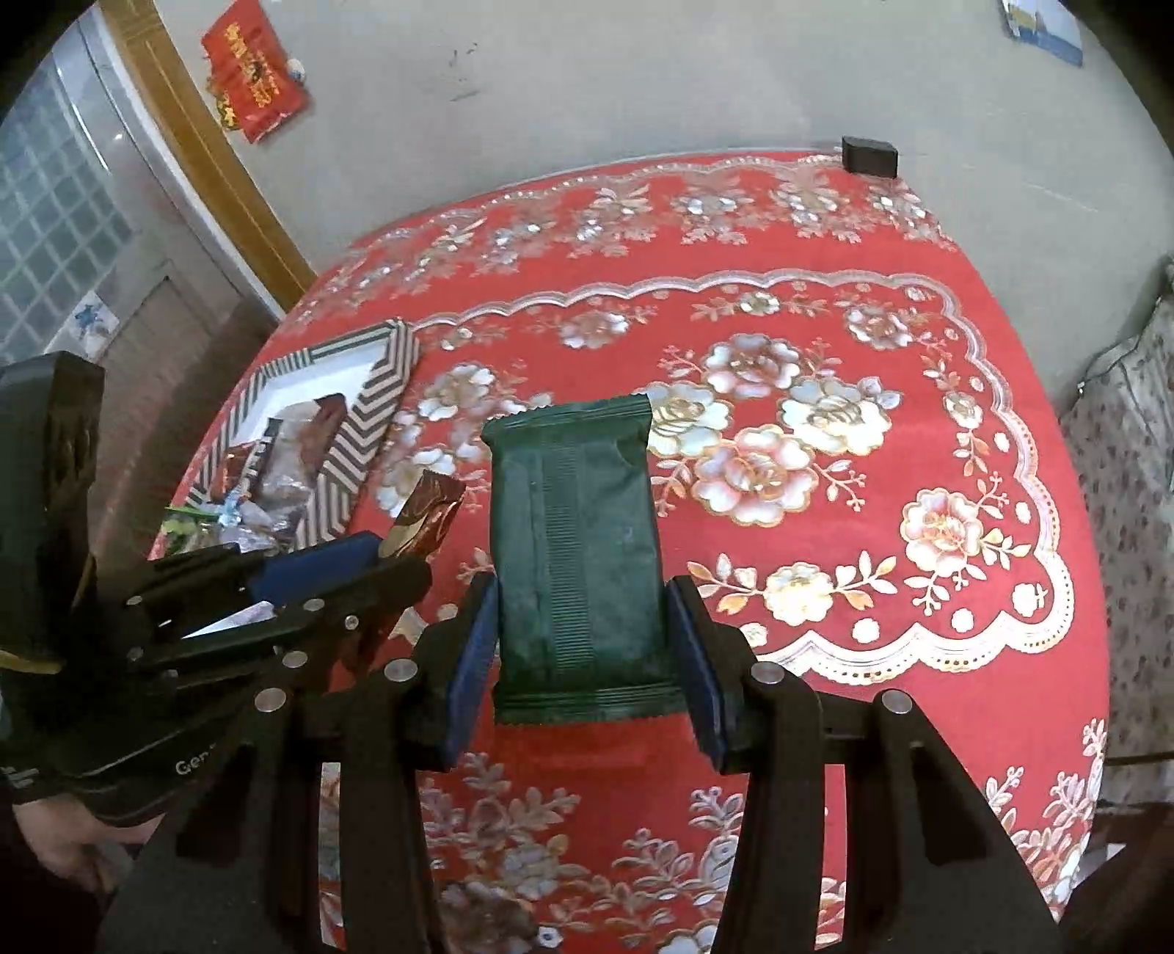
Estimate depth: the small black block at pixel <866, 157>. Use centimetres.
33.7 centimetres, roughly.
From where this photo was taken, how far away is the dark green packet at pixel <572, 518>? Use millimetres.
Close to 122 millimetres.
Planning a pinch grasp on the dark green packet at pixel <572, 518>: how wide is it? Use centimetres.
4.4 centimetres, roughly.
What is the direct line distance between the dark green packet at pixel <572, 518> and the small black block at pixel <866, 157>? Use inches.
approx 21.4 inches
